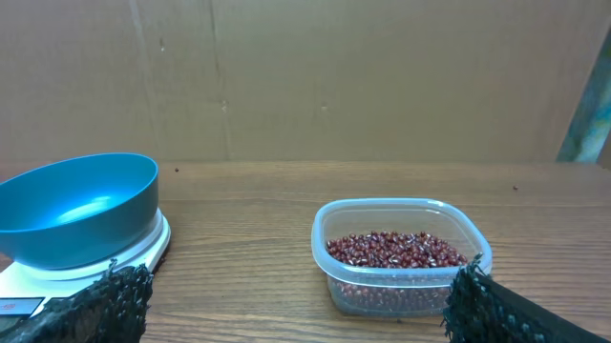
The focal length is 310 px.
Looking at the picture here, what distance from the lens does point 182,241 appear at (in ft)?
1.334

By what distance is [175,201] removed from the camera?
1.634 feet

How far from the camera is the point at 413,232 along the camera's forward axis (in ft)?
1.166

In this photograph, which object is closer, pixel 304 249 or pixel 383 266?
pixel 383 266

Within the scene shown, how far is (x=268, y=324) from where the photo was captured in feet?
0.956

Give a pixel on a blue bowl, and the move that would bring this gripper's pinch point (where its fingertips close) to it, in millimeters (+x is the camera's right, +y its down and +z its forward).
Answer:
(77, 209), offset (-286, 15, 297)

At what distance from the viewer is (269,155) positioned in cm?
63.4

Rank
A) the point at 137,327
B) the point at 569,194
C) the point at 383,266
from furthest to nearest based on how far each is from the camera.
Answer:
the point at 569,194
the point at 383,266
the point at 137,327

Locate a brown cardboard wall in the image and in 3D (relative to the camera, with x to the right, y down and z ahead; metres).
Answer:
(363, 76), at (0.109, -0.169, 0.559)

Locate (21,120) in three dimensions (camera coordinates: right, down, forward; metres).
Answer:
(-0.569, -0.100, 0.621)

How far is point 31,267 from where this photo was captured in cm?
29.4

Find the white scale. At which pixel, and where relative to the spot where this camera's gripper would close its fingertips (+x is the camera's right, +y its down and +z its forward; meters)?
[144,249], offset (-0.178, 0.054, 0.252)

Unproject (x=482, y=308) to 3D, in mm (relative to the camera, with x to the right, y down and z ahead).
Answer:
(47, 36, 80)

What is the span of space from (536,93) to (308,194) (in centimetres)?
45.4

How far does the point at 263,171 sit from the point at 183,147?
0.180 metres

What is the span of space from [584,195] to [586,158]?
0.175m

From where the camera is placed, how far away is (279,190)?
0.523m

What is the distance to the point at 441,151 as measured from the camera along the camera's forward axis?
2.014 feet

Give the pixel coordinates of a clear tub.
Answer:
(401, 254)

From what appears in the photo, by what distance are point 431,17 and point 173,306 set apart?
0.560m

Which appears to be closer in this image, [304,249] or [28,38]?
[304,249]
